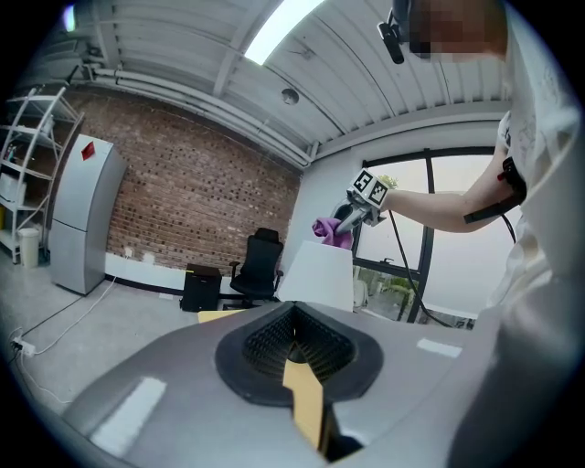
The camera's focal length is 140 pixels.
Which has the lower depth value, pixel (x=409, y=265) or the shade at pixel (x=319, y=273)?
The shade at pixel (x=319, y=273)

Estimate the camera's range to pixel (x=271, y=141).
Approx. 1.83 m

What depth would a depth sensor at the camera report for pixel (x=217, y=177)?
Approx. 1.71 m

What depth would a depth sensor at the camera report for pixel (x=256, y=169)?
Approx. 2.05 m

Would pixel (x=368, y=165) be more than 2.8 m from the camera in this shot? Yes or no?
No

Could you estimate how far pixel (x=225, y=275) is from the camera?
Approx. 1.89 m

